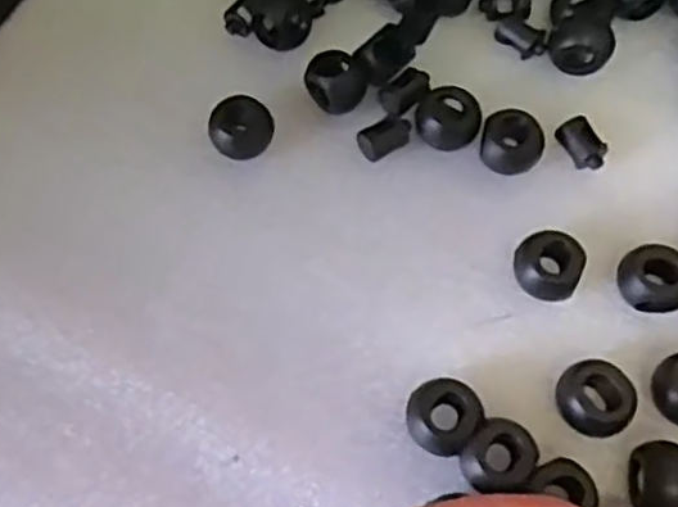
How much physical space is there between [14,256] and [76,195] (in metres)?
0.027

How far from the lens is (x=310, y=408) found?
227 mm

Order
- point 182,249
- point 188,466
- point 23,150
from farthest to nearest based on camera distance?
1. point 23,150
2. point 182,249
3. point 188,466

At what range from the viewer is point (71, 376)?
236 millimetres

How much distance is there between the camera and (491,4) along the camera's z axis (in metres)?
0.285

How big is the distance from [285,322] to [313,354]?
0.040ft

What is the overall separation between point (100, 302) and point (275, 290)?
0.052 m

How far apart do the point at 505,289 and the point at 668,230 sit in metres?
0.052

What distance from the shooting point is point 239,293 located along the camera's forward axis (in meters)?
0.242

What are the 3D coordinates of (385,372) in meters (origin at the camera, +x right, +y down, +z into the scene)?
(0.013, 0.032, 0.233)

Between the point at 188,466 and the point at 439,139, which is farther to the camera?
the point at 439,139

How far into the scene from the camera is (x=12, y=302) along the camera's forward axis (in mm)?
251

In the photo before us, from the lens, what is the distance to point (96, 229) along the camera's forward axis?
10.20 inches

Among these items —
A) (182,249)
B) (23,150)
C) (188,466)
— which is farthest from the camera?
(23,150)

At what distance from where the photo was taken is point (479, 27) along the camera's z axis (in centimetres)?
28.7

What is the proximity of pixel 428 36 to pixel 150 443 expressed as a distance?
15.5 centimetres

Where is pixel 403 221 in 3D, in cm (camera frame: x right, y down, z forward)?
(1.9, -1.0, 25.4)

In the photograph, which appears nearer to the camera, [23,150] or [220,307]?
[220,307]

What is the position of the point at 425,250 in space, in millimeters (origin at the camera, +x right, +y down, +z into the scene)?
(25, -1, 250)

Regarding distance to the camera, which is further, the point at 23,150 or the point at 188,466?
the point at 23,150

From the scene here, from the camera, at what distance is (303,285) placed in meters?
0.244

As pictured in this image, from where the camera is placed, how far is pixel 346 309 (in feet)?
0.789

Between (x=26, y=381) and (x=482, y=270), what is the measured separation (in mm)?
132
